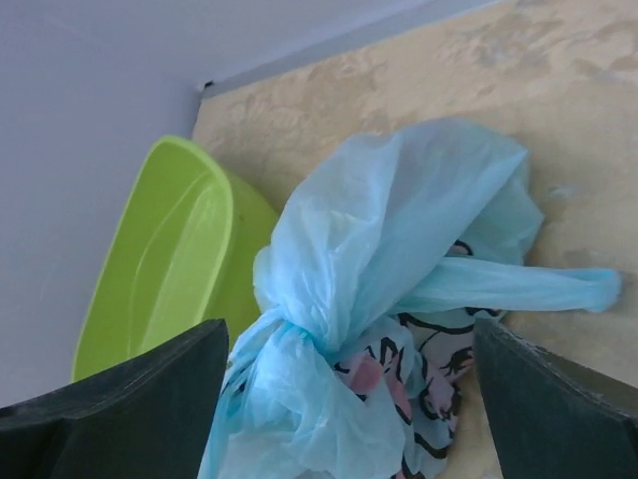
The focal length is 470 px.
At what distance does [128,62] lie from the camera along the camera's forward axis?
2.347ft

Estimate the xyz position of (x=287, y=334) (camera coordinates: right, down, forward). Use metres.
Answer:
(-0.012, 0.039, 0.191)

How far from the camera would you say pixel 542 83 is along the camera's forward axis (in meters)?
0.29

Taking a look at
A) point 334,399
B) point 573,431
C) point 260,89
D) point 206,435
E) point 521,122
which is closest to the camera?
point 573,431

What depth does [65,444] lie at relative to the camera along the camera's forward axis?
6.5 centimetres

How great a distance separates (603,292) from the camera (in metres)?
0.20

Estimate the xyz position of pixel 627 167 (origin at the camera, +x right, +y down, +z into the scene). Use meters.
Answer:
(0.165, -0.039, 0.237)

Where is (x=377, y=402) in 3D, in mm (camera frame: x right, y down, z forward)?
(25, 71, 200)

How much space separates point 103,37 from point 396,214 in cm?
60.8

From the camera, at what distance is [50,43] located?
656mm

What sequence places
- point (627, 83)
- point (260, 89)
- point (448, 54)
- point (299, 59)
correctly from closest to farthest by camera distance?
point (627, 83)
point (448, 54)
point (299, 59)
point (260, 89)

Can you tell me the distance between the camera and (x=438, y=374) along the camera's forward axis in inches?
10.15

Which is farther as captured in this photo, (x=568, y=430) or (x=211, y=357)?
(x=211, y=357)

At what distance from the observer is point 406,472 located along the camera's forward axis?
24.3cm

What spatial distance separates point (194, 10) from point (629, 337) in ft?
1.67

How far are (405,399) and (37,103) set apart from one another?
649 millimetres

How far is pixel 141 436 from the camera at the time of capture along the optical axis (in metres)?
0.09

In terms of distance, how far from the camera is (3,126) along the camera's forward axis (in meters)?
0.63

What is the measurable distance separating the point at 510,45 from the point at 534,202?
0.386ft

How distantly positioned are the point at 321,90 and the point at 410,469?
358mm

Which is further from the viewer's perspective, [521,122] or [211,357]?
[521,122]

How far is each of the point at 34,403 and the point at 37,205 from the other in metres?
0.67

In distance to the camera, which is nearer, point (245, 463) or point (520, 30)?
point (245, 463)
